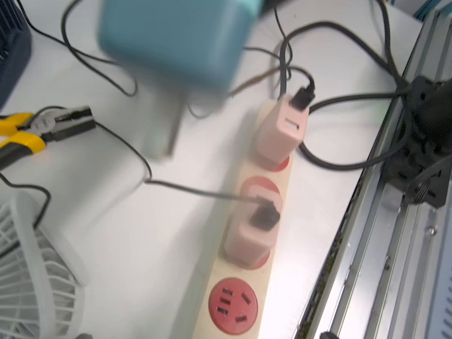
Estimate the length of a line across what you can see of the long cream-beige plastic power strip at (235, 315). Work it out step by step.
Physical span ≈ 4.5 cm
Opposite edges: (200, 308), (260, 321)
Span in the image = √((260 - 200)² + (321 - 308)²) = 61 px
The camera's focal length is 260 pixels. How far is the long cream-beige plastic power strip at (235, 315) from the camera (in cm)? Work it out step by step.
Distance from the camera = focal length · physical span / span in the image = 260 · 4.5 / 61 = 19.2 cm
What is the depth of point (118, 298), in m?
0.204
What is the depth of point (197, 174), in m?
0.259
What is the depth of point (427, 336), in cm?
22.9
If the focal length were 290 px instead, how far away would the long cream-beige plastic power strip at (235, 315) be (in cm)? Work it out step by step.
Distance from the camera = focal length · physical span / span in the image = 290 · 4.5 / 61 = 21.4 cm
